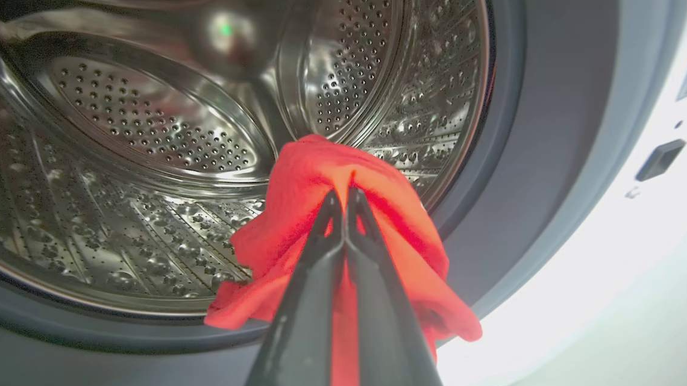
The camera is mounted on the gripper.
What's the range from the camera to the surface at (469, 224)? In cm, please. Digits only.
22
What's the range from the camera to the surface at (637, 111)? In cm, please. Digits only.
12
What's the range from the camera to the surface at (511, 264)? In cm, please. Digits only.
18
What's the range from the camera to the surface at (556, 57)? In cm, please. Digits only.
12
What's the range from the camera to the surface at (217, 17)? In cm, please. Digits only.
37
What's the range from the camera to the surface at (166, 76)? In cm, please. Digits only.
41
